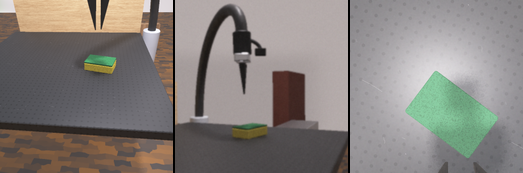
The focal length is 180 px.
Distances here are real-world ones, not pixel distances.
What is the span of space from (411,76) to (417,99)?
5.0 cm

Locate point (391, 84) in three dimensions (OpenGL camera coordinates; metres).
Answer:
(-0.067, 0.003, -0.272)

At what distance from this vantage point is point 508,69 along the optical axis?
26.2 cm

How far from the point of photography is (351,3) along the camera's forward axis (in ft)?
0.91

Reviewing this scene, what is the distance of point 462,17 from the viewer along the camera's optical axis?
10.49 inches

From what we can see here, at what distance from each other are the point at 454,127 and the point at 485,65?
10.5 centimetres

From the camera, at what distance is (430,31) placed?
269mm

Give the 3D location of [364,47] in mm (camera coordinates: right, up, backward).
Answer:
(-108, 58, -275)

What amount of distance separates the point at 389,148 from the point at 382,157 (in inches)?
0.65

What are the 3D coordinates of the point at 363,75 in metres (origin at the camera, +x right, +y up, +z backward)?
(-0.109, 0.017, -0.275)

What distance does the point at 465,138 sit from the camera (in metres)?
0.23

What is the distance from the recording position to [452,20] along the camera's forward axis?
26.7cm

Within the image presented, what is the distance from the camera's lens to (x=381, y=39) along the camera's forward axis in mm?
274

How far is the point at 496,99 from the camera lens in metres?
0.26

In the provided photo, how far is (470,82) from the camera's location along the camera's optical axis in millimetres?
265
